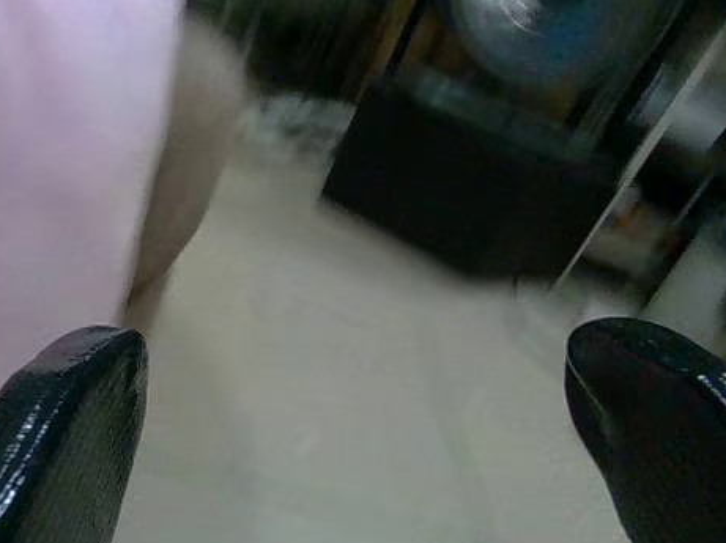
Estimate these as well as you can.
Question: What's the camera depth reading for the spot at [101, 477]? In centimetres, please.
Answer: 7.7 cm

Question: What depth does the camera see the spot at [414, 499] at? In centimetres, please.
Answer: 79.2 cm

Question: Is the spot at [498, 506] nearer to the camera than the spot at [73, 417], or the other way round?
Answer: The spot at [73, 417]

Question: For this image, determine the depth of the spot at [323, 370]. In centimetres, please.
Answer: 90.8 cm

